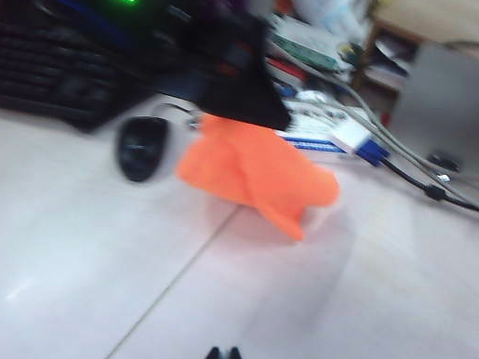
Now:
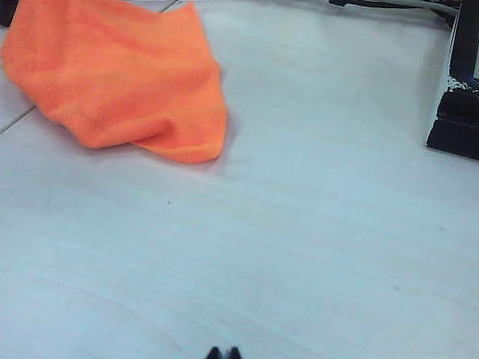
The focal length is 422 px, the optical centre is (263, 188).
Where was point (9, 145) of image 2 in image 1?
[134, 357]
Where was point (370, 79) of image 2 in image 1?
[454, 315]
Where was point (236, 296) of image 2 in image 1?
out of view
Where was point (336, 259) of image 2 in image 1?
out of view
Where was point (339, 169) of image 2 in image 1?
out of view
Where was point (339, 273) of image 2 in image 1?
out of view
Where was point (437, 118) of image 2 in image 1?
out of view
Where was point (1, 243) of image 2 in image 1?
out of view
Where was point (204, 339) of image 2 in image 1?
out of view
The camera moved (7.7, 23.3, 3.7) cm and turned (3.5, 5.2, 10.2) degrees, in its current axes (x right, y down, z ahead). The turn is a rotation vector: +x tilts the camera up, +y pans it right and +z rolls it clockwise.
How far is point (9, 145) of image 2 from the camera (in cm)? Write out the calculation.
Same point in image 1: (134, 357)
Lens distortion: small
Corrected for the turn = (134, 357) rotated by (-3.5, -5.2, -10.2) degrees = (123, 418)
Parallax in y = 418 - 145 = 273 px
Pixels from centre = 418 - 188 = 230 px
Depth = (focal length * move down - pixels from centre * move ahead) / parallax = (422 * 23.3 - 230 * 3.7) / 273 = (9832.6 - 851) / 273 = 8981.6 / 273 = 32.9 cm
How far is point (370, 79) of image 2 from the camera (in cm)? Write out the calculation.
Same point in image 1: (454, 315)
Lens distortion: small
Corrected for the turn = (454, 315) rotated by (-3.5, -5.2, -10.2) degrees = (434, 306)
Parallax in y = 306 - 79 = 227 px
Pixels from centre = 306 - 188 = 118 px
Depth = (focal length * move down - pixels from centre * move ahead) / parallax = (422 * 23.3 - 118 * 3.7) / 227 = (9832.6 - 436.6) / 227 = 9396 / 227 = 41.4 cm
